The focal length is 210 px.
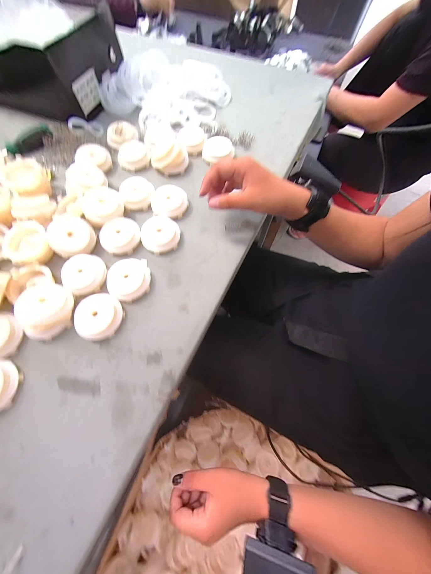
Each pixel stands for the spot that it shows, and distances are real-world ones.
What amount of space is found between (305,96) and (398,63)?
1.650ft

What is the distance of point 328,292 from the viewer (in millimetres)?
368

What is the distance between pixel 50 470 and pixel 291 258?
0.51 metres

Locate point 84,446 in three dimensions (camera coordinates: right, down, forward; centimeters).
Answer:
(-14.3, 17.4, 22.6)

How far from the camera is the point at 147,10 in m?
1.06

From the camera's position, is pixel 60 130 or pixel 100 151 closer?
pixel 100 151

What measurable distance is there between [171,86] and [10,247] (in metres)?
0.44

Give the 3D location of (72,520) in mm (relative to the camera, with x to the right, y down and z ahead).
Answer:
(-142, 231, 205)

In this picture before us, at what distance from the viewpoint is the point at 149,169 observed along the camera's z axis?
386 millimetres

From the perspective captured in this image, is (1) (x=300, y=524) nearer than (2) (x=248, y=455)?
Yes

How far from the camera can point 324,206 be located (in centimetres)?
28.6

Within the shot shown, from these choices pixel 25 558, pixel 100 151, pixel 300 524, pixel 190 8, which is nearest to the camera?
pixel 25 558

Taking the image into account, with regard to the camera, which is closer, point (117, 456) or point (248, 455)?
point (117, 456)

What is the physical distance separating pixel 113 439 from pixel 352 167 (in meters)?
1.08

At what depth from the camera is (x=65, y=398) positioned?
0.800 ft

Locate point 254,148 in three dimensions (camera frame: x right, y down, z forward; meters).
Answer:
(0.075, -0.267, 0.401)

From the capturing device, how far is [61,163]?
38.9 cm

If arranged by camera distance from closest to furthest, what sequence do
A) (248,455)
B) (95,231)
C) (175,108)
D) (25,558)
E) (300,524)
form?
(25,558) < (300,524) < (95,231) < (175,108) < (248,455)

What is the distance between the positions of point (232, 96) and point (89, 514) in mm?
712

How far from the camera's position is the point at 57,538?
7.79 inches

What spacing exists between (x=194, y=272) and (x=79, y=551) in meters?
0.31

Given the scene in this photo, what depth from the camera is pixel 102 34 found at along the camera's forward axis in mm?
414

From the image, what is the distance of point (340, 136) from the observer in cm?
70.5
